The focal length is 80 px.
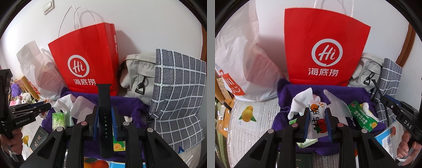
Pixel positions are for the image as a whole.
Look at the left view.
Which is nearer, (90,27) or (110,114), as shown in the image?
(110,114)

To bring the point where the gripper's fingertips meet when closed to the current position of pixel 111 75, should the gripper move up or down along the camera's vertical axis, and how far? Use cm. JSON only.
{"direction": "up", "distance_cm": 7.6}

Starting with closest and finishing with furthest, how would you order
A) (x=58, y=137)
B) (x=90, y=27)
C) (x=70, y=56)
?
(x=58, y=137) → (x=90, y=27) → (x=70, y=56)

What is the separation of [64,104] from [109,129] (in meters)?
0.229

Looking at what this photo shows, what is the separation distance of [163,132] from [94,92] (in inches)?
11.32

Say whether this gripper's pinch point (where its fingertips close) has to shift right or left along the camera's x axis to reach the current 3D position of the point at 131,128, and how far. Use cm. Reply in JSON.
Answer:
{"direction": "right", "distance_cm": 2.4}

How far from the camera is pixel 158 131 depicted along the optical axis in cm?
16.5

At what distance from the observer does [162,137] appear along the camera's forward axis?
0.149m

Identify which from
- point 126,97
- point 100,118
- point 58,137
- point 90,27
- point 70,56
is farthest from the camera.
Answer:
point 126,97

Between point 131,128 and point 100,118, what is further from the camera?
point 100,118

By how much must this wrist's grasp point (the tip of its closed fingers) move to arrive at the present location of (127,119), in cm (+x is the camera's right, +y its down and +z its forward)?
(5.9, 5.1, 6.8)

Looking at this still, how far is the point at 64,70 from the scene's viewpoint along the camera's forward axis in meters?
0.278

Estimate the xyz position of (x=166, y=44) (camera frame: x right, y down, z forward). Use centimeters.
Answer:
(24.8, -17.5, 21.8)

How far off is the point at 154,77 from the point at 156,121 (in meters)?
0.124

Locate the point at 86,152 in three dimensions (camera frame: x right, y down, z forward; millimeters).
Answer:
(-48, 167, 153)

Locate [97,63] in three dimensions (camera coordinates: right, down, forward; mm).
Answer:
(-22, -71, 226)

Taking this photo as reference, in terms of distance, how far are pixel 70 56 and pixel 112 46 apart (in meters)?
0.137

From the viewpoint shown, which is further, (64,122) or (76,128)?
(64,122)

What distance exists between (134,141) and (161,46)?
0.345 m

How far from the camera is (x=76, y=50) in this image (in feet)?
0.685

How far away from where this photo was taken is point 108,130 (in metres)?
0.103

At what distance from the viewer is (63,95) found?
1.111 feet

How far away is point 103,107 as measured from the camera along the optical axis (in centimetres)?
12.3

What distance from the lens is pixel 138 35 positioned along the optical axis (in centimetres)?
23.7

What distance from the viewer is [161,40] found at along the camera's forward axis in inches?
8.46

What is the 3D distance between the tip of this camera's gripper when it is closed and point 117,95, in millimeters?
187

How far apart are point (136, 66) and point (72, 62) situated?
202 millimetres
